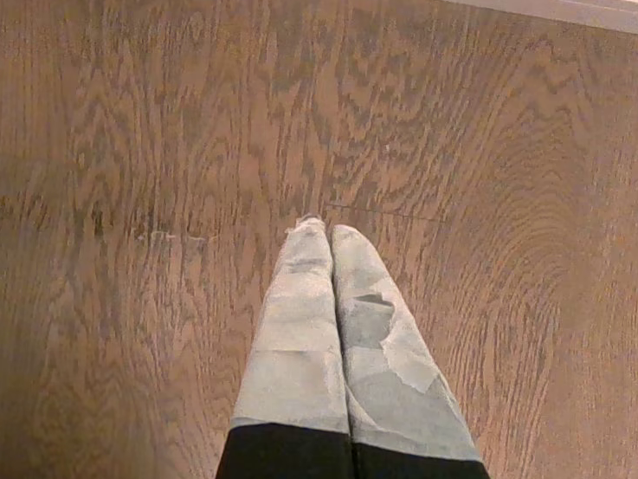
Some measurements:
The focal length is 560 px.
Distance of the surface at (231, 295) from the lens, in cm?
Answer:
About 56.0 centimetres
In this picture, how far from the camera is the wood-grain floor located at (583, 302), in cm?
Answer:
About 60.2 centimetres
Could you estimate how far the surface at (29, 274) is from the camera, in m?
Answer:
About 0.538 metres
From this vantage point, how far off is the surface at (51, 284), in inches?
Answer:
About 21.3 inches
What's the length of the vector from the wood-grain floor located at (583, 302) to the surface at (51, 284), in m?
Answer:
About 0.548 metres
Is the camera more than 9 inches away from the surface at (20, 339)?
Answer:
Yes
